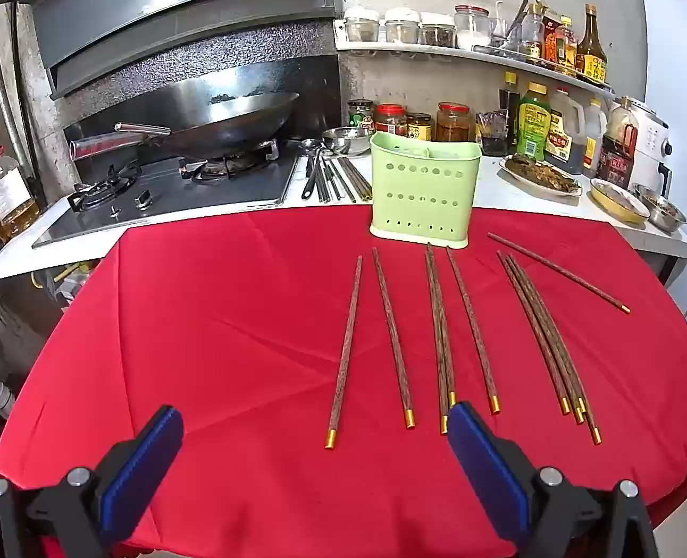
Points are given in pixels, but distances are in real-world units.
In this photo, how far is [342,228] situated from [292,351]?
232mm

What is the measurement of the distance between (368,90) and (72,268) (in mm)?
1038

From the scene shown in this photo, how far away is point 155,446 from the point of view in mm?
78

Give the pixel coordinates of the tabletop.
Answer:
(219,322)

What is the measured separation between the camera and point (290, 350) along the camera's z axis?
1.015 feet

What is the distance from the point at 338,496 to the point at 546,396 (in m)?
0.212

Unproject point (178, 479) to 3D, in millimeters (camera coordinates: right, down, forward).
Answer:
(-131, 159, 202)

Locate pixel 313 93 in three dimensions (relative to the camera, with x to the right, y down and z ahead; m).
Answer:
(-0.069, -0.514, 0.795)

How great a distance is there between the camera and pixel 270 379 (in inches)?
11.16

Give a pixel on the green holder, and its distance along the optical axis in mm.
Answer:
(424, 194), 407 mm

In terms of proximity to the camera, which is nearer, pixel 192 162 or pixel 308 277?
pixel 308 277

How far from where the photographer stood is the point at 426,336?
0.320m

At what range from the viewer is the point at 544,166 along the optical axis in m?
0.686

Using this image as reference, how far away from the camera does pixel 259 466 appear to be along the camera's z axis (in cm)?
21.7

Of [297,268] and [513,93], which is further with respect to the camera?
[513,93]

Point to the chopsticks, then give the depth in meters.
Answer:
[443,332], 0.317 meters

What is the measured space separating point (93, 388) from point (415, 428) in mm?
332

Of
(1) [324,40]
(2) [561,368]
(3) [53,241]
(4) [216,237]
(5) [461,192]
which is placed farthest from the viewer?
(1) [324,40]

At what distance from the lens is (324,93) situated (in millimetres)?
798

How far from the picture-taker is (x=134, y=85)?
2.338 feet
